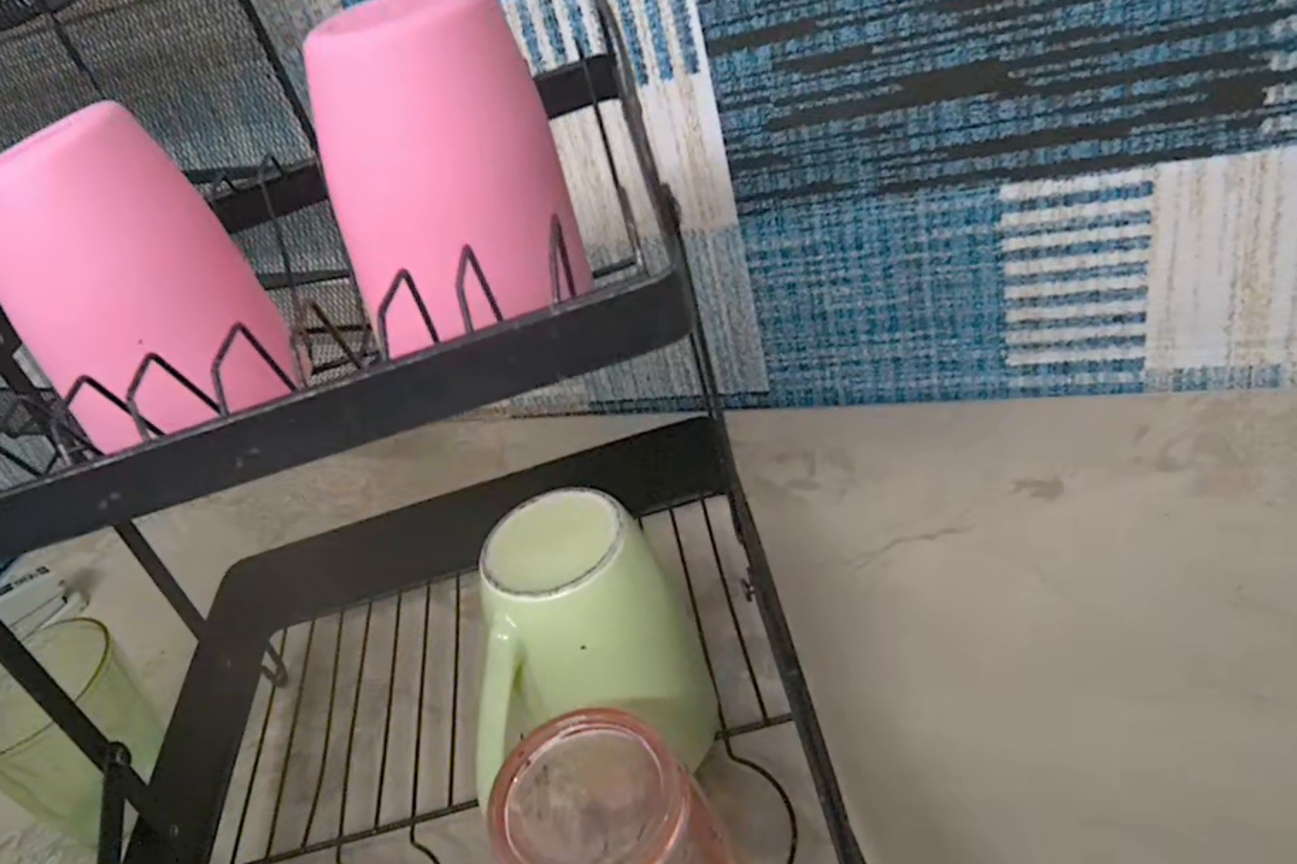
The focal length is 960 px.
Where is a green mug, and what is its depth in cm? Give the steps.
Position in the image: (588, 616)
Edges: (485, 650), (692, 619)
Span in pixels = √((692 − 485)² + (650 − 619)²) = 209 px
Actual span ≈ 8.0 cm
Distance = focal length × actual span / span in pixels = 960 × 8.0 / 209 = 36.7 cm
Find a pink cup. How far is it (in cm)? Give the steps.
Position in the image: (436, 136)
Edges: (329, 196), (548, 125)
Span in pixels = √((548 − 329)² + (196 − 125)²) = 230 px
Actual span ≈ 7.0 cm
Distance = focal length × actual span / span in pixels = 960 × 7.0 / 230 = 29.2 cm
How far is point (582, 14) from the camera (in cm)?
53.0
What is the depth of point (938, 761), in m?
0.392
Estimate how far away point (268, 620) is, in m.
0.546
